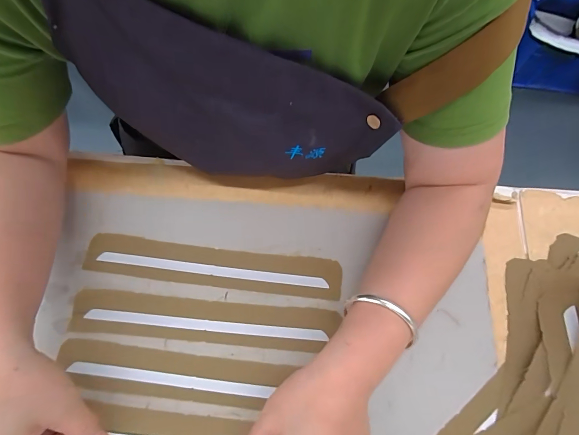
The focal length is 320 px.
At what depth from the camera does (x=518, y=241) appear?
340 millimetres

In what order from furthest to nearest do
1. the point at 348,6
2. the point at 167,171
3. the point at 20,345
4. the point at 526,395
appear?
the point at 167,171
the point at 526,395
the point at 20,345
the point at 348,6

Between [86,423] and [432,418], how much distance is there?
0.948 ft

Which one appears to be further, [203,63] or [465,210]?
[465,210]

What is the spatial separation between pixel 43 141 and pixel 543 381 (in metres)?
0.500

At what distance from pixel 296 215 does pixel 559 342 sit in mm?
268

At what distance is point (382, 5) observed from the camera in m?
0.189

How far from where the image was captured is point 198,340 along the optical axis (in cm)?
31.0

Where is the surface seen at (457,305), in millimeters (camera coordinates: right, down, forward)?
(168, 88, 322)

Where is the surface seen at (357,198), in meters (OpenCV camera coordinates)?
(0.075, -0.021, 0.356)

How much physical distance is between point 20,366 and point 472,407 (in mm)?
367

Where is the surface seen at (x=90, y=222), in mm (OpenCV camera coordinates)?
(-214, 5, 346)

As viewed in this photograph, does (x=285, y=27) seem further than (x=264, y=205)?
No

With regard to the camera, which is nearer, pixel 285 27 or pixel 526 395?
pixel 285 27

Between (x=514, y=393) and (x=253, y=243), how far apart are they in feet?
0.906

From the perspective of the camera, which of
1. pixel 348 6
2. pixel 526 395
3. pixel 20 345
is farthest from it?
pixel 526 395

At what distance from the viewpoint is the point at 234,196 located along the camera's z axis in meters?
0.356

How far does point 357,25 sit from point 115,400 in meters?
0.364

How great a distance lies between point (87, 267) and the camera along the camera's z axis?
0.330 metres

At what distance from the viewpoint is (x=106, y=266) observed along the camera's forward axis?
1.084 feet

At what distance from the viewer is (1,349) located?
0.224 metres

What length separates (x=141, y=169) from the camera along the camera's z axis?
365 millimetres

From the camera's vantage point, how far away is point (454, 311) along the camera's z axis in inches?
12.62
